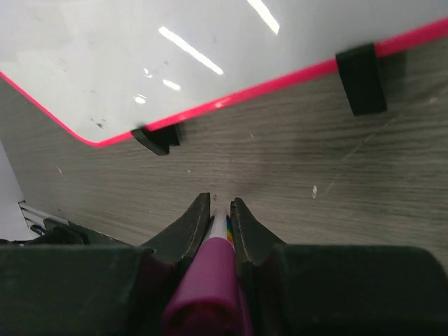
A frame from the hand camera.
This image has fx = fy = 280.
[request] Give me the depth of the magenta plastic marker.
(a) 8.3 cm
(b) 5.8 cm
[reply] (b) 5.8 cm
